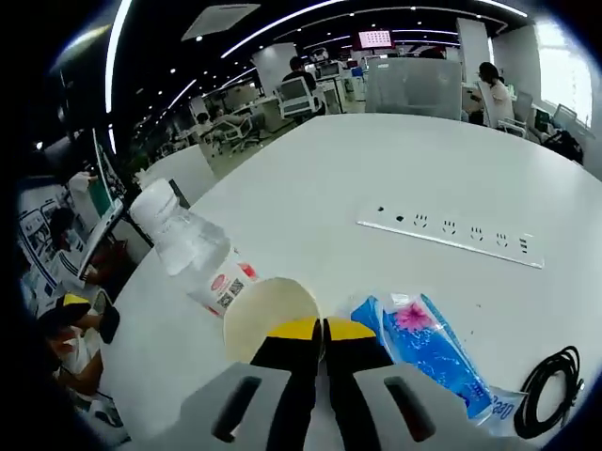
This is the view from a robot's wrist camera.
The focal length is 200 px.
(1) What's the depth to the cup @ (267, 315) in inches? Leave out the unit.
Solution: 5.6
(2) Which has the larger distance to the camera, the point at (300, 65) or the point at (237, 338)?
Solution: point at (300, 65)
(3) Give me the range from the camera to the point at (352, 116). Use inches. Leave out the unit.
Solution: 29.2
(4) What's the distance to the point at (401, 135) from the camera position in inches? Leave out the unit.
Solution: 19.4
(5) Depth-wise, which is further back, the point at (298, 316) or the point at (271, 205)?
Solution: point at (271, 205)
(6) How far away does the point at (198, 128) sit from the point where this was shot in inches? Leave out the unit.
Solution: 130.9
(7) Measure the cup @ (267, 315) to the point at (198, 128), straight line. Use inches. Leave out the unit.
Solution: 181.9
